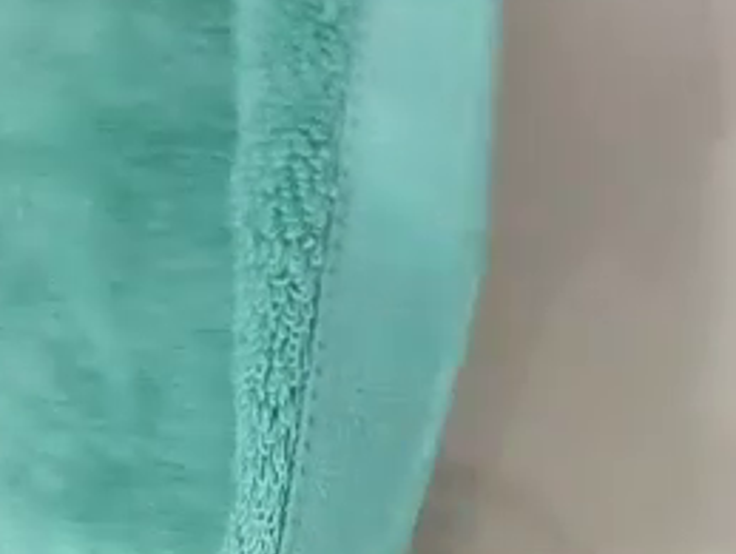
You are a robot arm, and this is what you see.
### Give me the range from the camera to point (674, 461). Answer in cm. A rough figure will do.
21 centimetres

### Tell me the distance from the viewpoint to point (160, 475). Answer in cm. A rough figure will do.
22 centimetres

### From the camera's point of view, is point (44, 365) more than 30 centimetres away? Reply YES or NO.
NO

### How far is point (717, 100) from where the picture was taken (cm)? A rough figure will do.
20 centimetres

